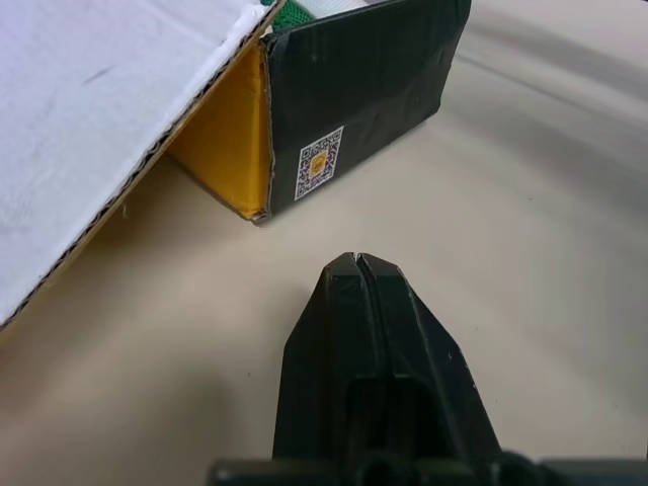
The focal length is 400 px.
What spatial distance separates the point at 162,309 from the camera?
0.117 metres

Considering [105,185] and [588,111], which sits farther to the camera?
[588,111]

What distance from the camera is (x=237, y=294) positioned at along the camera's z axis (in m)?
0.124

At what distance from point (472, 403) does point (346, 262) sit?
0.124 ft

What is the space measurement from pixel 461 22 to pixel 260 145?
0.358 feet

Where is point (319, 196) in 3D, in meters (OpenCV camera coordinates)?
(-0.002, -0.019, 0.160)

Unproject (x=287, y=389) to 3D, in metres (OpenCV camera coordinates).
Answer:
(-0.006, 0.024, 0.065)

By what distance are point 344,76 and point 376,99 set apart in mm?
24

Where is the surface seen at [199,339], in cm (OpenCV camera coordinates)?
(-3.5, 2.7, 11.3)

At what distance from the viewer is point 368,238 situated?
149 mm

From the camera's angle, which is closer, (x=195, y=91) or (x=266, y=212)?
(x=195, y=91)

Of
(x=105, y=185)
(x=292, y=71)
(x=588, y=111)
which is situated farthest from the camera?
(x=588, y=111)

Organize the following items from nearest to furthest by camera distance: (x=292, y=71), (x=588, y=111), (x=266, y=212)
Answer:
1. (x=292, y=71)
2. (x=266, y=212)
3. (x=588, y=111)

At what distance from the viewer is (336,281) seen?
0.247 feet

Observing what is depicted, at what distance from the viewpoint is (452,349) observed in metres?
0.066

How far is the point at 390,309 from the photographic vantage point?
0.226 ft

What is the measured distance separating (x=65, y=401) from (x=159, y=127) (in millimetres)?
72

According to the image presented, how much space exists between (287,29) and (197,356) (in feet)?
0.292

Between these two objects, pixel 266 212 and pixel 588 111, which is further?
pixel 588 111

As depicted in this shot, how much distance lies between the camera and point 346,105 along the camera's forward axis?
135 mm

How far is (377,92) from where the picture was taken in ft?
0.473

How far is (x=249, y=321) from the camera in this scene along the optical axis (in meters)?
0.119
